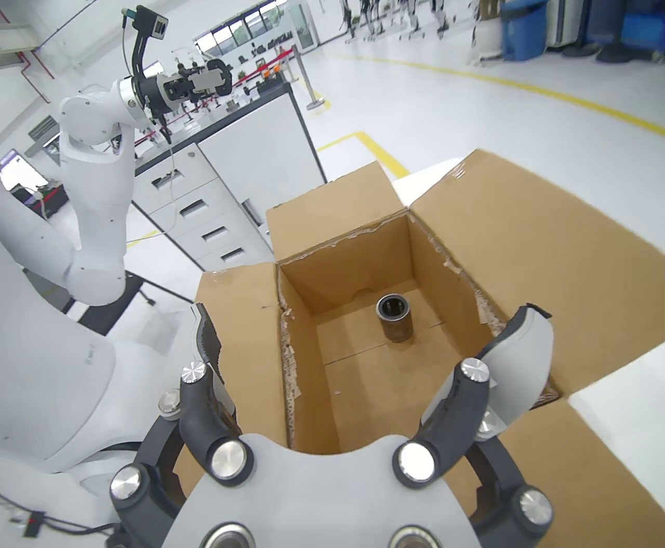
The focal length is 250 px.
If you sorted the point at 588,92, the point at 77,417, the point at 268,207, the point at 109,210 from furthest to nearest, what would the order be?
the point at 588,92 → the point at 268,207 → the point at 109,210 → the point at 77,417

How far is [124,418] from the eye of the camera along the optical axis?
35.1 centimetres

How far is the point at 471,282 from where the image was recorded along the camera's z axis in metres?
0.275

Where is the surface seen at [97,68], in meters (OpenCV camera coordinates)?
(-4.205, -3.687, 4.177)

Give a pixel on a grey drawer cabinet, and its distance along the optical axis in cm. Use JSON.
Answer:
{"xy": [228, 171], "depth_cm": 94.4}

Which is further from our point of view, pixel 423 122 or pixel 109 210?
pixel 423 122

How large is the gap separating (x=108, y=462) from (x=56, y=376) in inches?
6.20

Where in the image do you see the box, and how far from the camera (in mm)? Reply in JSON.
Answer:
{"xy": [519, 218], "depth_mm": 263}

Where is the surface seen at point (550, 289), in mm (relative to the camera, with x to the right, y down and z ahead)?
(194, 17, 216)

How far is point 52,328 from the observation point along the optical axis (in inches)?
12.86

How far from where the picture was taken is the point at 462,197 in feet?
1.076

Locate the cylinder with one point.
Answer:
(394, 318)

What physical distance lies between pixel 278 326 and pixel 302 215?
21.6 centimetres

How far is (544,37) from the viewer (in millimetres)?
2243

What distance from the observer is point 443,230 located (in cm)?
32.4

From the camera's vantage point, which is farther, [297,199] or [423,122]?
[423,122]

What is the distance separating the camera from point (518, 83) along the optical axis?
2143 mm

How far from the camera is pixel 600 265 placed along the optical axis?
0.199m

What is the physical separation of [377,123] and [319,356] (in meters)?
2.746

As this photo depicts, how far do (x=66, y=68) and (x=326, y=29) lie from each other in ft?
15.635
